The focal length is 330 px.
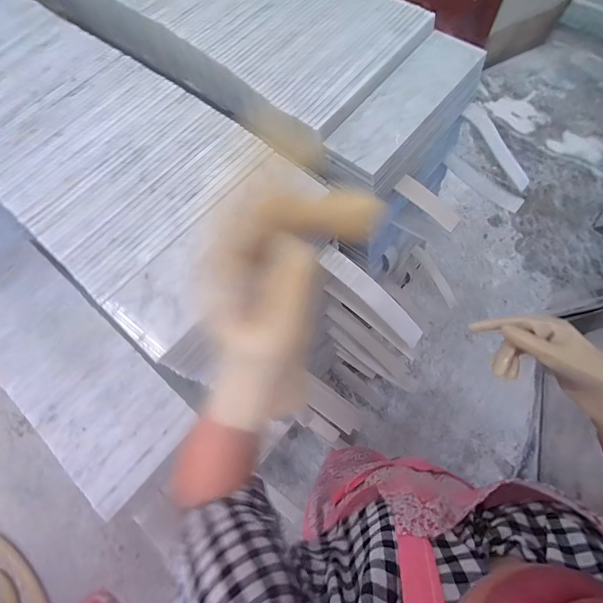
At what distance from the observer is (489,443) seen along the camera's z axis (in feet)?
3.940

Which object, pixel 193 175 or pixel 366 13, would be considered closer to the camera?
pixel 193 175

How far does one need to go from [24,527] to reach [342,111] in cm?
164.6

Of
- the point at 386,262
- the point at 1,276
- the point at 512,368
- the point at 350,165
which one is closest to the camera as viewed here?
the point at 512,368

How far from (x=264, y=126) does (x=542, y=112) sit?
177.9 cm

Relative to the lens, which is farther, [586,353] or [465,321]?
[465,321]

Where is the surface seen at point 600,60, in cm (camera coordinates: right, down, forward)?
(146.8, -118.2, 161.8)

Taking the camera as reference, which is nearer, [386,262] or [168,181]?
[168,181]

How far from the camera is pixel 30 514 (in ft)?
3.872

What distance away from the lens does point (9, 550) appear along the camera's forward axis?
3.752ft

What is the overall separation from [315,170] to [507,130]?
166.6cm

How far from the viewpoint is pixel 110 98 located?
51.9cm

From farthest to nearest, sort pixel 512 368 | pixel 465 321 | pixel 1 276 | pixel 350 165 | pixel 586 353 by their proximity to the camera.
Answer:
pixel 465 321 → pixel 1 276 → pixel 350 165 → pixel 512 368 → pixel 586 353

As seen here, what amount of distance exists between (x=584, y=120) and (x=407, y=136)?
1.807 meters

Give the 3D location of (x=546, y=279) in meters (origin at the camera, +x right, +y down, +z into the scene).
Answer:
(1.043, -0.092, 1.402)

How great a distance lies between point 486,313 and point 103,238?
54.84 inches

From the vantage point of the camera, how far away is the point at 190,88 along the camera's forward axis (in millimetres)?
706

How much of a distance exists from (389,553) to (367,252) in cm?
53.8

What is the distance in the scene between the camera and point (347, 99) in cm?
51.3

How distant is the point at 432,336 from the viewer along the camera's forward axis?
4.351 ft

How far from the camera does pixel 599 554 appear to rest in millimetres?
219

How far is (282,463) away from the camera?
1.184 m

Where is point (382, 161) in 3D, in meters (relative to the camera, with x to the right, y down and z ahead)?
(0.122, -0.212, 0.497)
